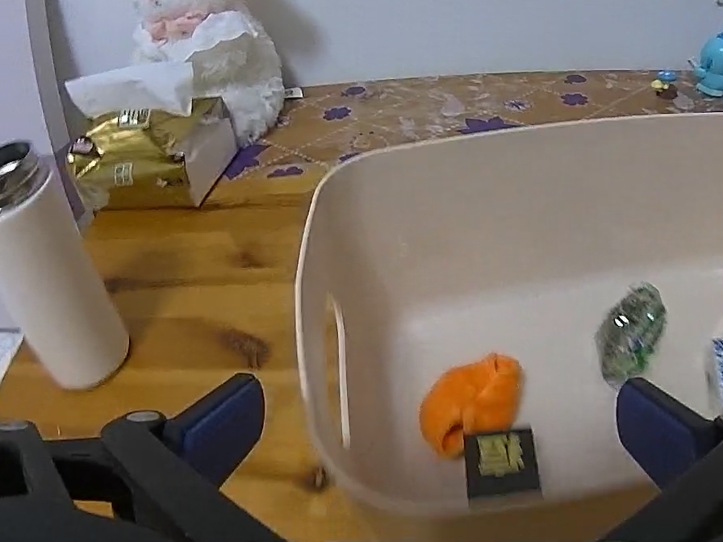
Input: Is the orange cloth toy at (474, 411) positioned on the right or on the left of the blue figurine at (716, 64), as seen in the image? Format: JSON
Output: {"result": "left"}
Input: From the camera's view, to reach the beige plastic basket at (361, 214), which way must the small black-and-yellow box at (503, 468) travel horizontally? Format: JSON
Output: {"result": "left"}
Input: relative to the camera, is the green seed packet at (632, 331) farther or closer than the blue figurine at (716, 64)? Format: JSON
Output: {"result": "closer"}
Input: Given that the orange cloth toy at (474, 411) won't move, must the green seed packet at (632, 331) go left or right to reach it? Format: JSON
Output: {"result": "left"}
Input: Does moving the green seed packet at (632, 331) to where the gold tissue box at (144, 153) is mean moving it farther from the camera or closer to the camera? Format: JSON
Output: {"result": "farther"}
